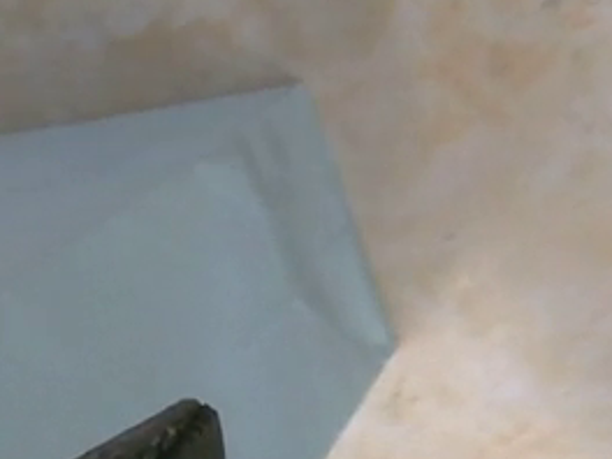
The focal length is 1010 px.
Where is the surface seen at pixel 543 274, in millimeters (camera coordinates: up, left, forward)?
(-16, -84, 346)

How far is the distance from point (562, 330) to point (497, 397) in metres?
0.04

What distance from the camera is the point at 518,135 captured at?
32.7cm

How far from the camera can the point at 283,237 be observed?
33.7 cm

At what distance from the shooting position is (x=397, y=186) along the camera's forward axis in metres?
0.36

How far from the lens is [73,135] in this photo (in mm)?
391

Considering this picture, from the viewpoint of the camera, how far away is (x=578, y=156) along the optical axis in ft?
1.05

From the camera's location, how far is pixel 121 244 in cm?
27.9

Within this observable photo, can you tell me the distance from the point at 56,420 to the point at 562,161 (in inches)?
6.77

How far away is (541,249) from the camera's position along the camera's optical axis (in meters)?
0.34

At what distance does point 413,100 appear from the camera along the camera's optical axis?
1.112 ft

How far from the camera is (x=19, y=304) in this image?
0.25 meters

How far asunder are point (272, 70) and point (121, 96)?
6.5 centimetres

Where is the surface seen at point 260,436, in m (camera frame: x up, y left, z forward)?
(-0.064, 0.013, 0.318)

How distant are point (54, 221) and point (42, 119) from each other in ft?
0.44

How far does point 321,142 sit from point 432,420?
12.4 centimetres

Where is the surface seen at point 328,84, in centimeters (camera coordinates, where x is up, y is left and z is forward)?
(4.9, -0.9, 35.1)
